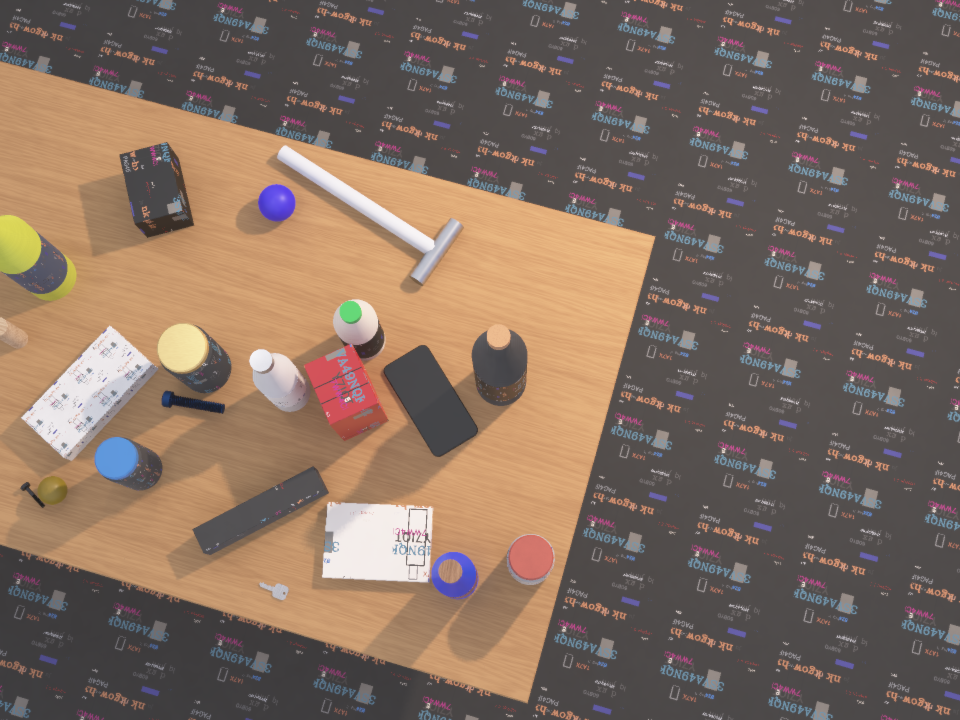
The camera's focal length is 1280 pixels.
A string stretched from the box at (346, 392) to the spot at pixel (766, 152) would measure 4.1 feet.
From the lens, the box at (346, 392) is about 5.8 feet away.
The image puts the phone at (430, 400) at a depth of 6.3 feet.
